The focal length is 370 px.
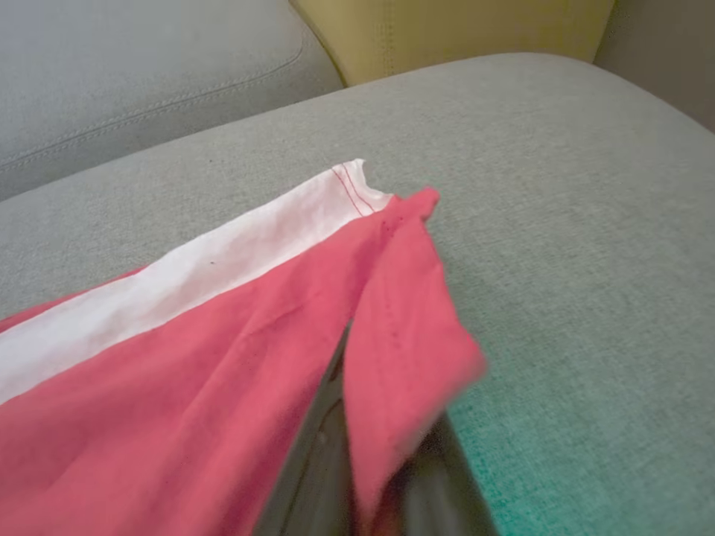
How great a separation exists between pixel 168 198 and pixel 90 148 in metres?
0.232

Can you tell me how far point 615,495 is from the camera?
0.105 m

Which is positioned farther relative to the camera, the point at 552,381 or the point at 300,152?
the point at 300,152

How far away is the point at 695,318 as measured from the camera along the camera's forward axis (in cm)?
13.9

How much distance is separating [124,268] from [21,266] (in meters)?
0.068

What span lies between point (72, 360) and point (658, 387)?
222 mm

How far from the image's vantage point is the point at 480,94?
266 mm

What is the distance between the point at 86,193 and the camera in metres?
0.244

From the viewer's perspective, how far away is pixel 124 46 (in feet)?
1.426

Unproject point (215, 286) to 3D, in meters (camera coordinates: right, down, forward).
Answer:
(-0.060, 0.008, 0.158)

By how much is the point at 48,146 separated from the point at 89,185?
0.634 feet

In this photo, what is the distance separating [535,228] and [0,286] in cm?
27.8

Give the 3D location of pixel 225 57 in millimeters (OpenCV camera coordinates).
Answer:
(-141, -224, 414)

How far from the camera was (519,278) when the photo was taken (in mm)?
158

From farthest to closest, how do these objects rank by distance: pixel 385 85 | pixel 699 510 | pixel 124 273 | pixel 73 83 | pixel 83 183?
1. pixel 73 83
2. pixel 385 85
3. pixel 83 183
4. pixel 124 273
5. pixel 699 510

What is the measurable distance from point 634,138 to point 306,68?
337 mm

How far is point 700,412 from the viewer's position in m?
0.118

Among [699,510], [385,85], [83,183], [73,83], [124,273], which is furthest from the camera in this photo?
[73,83]

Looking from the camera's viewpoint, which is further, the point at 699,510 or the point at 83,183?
the point at 83,183

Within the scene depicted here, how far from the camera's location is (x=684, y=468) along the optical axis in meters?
0.109

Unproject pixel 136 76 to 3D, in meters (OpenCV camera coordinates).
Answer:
(-0.230, -0.199, 0.402)

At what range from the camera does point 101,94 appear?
394mm

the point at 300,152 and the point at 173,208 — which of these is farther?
the point at 300,152
